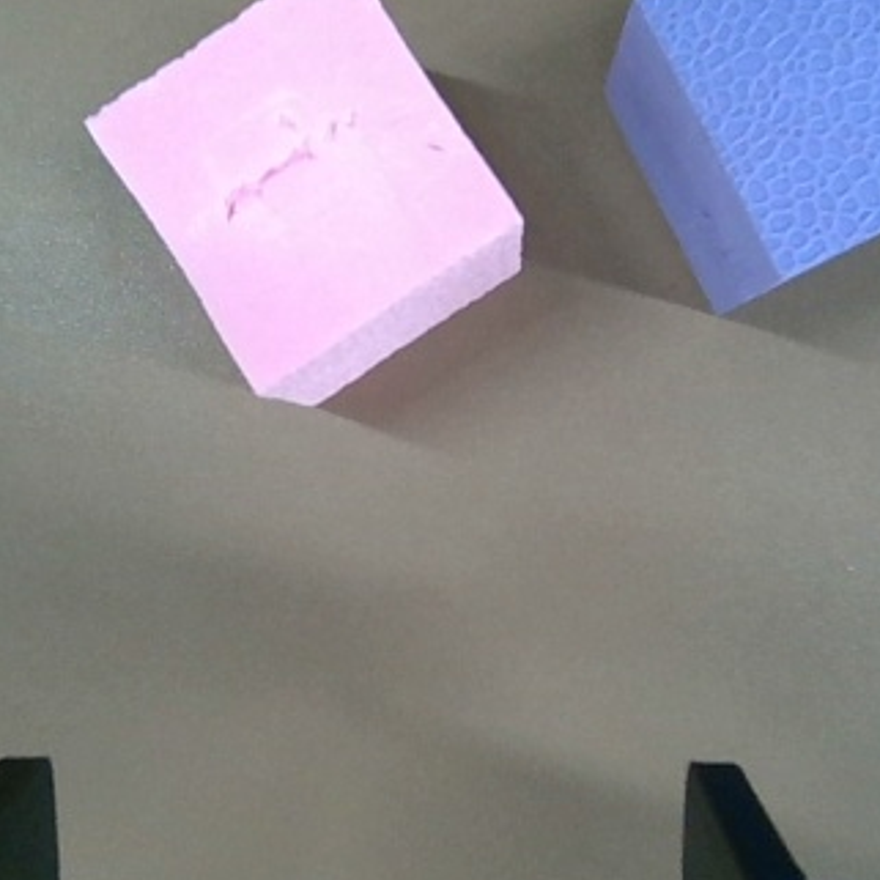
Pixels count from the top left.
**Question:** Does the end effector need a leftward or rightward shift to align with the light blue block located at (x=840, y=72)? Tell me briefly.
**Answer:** Easy: right.

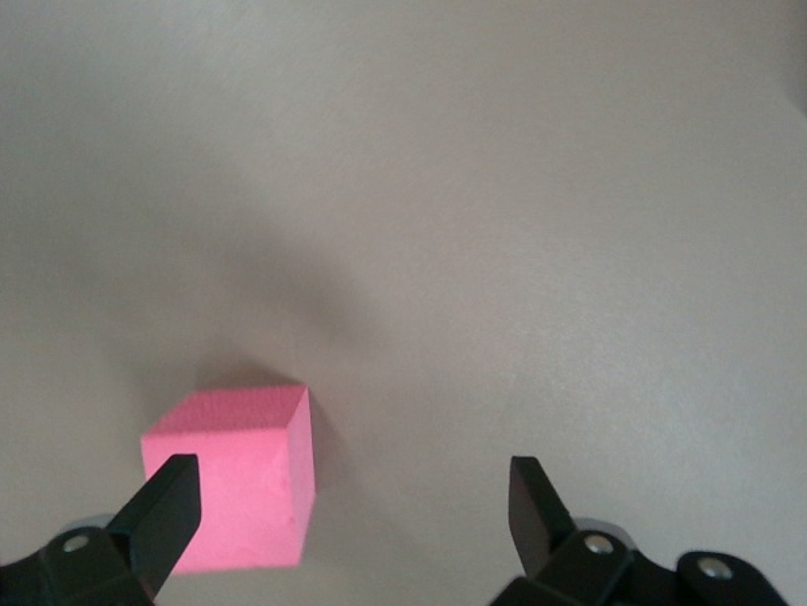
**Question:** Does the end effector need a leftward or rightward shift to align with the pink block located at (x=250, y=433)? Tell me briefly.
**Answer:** Easy: left.

